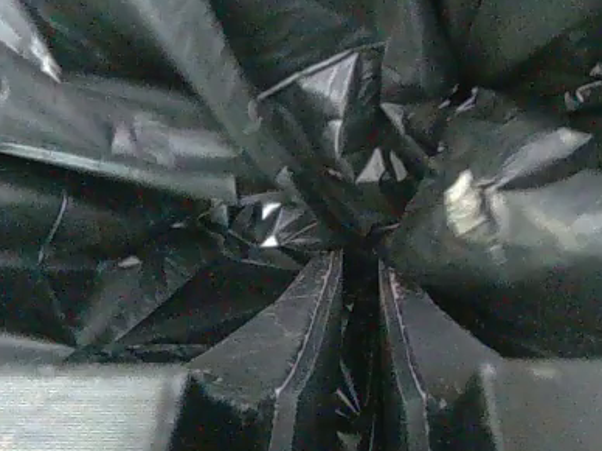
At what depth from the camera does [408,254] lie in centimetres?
12.5

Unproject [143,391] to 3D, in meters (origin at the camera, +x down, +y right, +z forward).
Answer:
(0.009, -0.009, 0.036)

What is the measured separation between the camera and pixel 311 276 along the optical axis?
0.125 meters

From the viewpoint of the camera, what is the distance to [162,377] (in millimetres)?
37

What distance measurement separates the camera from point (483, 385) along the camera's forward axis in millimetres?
36

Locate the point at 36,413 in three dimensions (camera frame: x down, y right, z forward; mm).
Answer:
(10, -14, 35)

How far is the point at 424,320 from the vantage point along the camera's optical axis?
0.322 feet

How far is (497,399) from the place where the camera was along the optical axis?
0.113ft

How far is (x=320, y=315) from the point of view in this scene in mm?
103

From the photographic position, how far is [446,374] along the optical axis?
0.246 feet

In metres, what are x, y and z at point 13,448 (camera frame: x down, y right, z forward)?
(0.012, -0.015, 0.034)

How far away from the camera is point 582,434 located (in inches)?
1.23
